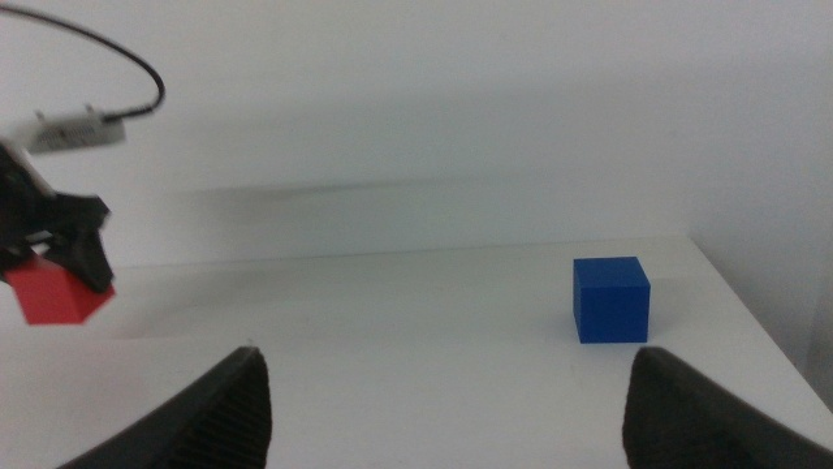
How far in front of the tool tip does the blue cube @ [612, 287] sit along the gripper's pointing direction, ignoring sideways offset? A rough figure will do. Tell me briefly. Close to 30cm.
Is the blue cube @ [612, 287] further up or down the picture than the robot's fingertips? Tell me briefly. The blue cube @ [612, 287] is further up in the picture.
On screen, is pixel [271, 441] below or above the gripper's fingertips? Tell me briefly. In the frame, pixel [271, 441] is below the gripper's fingertips.
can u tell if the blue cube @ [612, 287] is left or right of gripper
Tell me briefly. Right.
